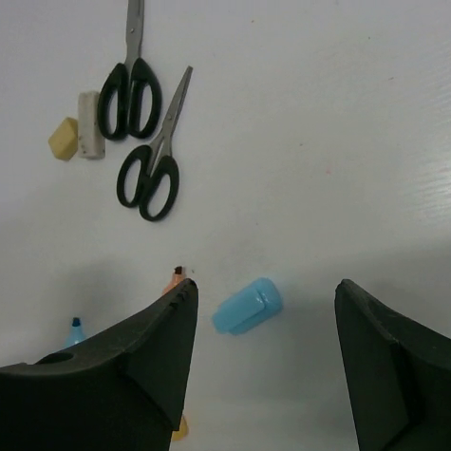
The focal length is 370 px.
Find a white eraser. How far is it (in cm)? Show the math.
Location: (90, 140)
Edge pixels: (91, 91), (91, 159)
Size in the image = 159 - 91 = 68 px
Actual size ≈ 5.5 cm
Depth = focal length * actual size / size in the image = 370 * 5.5 / 68 = 29.9 cm
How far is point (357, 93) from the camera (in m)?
0.212
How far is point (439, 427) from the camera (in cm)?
6.1
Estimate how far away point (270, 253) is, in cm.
23.8
